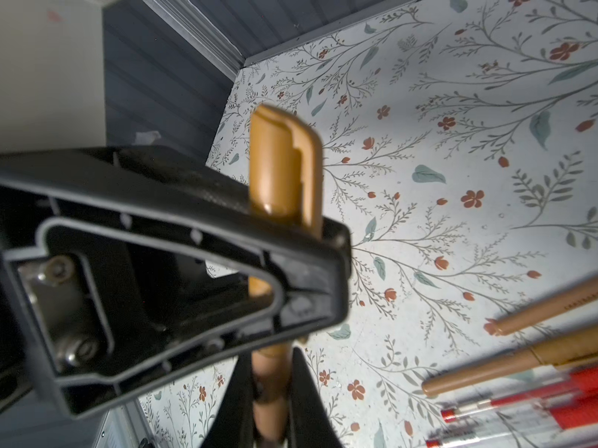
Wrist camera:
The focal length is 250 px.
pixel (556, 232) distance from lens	0.21 meters
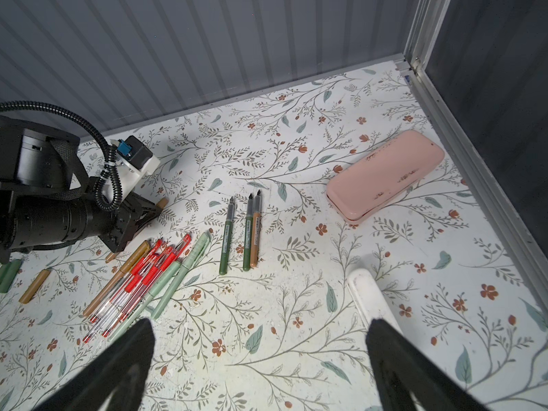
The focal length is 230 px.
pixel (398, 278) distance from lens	0.30 meters
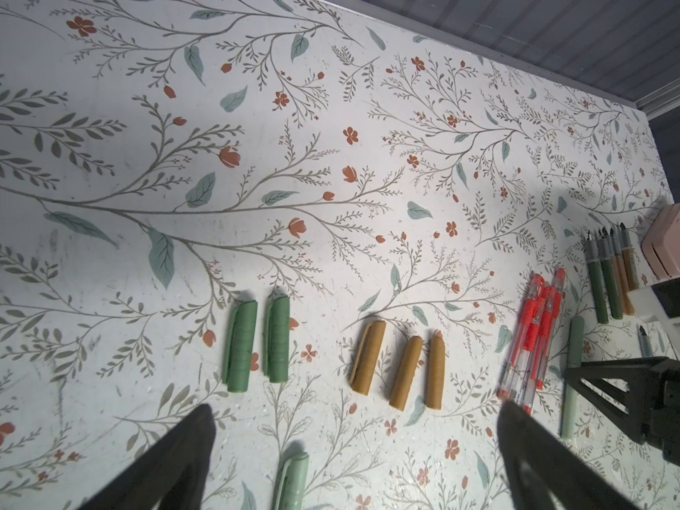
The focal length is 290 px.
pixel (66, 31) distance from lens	0.21 meters
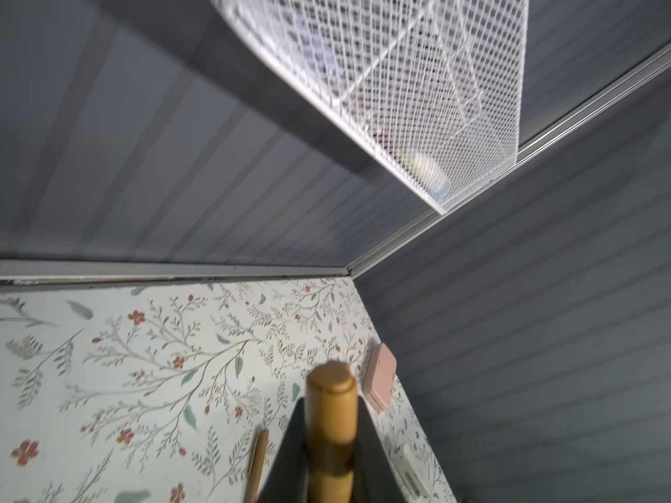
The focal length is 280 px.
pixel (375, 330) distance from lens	0.82 meters
